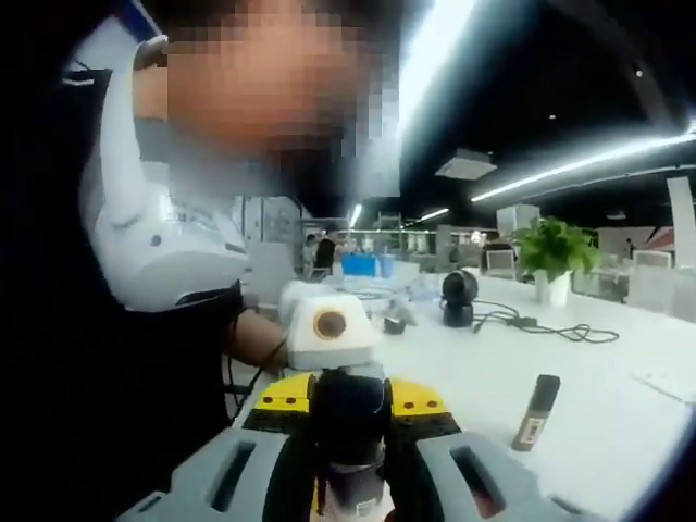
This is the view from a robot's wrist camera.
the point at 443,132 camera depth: 284.9cm
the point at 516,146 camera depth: 265.4cm
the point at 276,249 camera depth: 144.0cm
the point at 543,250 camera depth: 58.2cm
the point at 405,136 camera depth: 312.9cm
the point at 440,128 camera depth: 277.2cm
